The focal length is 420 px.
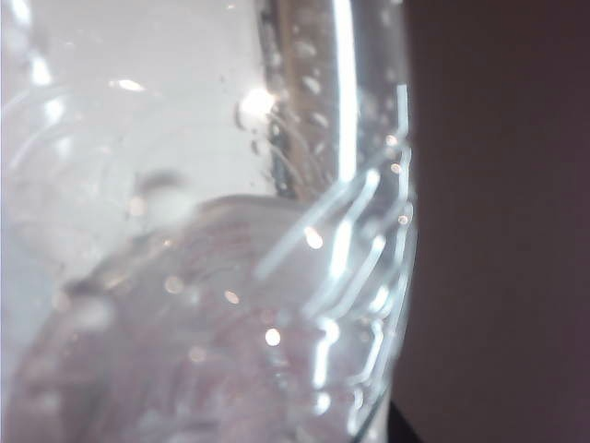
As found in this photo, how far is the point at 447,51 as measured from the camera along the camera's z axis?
17.60 inches
